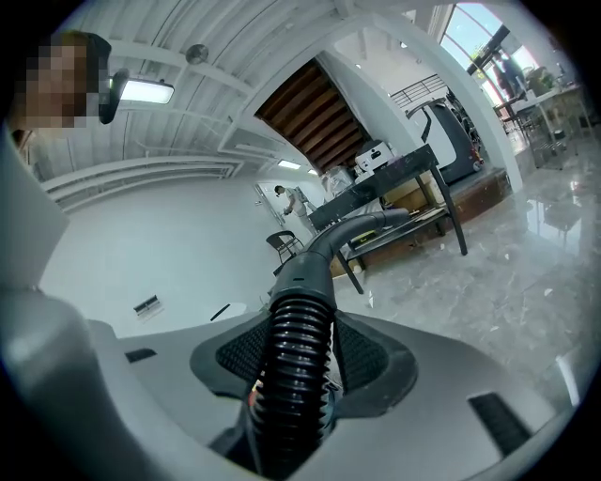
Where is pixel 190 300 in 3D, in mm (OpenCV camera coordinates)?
(-1325, 681, 1345)

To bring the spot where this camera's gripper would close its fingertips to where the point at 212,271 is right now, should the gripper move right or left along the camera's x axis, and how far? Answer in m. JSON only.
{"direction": "left", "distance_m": 1.216}

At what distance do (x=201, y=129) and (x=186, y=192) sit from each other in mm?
1003

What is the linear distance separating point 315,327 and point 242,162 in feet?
10.177

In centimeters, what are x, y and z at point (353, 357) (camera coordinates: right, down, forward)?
(3.1, 7.0, 7.0)

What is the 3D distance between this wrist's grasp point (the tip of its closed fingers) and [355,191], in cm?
98.1

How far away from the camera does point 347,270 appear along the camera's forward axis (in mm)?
1176

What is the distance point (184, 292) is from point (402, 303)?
2.149 m

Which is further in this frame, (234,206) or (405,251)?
(234,206)

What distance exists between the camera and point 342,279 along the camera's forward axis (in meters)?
1.687

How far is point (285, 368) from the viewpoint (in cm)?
7.2

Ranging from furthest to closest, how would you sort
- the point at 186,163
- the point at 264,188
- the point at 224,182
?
1. the point at 264,188
2. the point at 224,182
3. the point at 186,163

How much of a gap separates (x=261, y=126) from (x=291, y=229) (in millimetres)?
2257

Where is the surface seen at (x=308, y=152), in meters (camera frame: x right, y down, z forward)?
(0.121, -1.918, 2.741)

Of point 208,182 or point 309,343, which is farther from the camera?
point 208,182

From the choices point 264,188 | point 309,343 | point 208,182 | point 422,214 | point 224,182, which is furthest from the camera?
point 264,188

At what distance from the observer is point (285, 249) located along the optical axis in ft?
9.213

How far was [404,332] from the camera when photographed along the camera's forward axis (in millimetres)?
69

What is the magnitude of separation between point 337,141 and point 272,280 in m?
2.993

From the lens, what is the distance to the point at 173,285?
1272mm

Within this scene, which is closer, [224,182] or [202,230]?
[202,230]

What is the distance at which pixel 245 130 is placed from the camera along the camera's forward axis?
6.095 ft

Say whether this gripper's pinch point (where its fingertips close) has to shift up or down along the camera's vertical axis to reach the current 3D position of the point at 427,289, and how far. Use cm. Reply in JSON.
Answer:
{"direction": "down", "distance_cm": 27.4}

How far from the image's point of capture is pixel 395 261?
1.307 metres

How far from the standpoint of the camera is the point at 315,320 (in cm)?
9.3

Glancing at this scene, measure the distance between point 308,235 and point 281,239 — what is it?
4.881ft

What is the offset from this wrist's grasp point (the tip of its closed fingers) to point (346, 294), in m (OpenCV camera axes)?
(0.444, 0.475, 1.251)
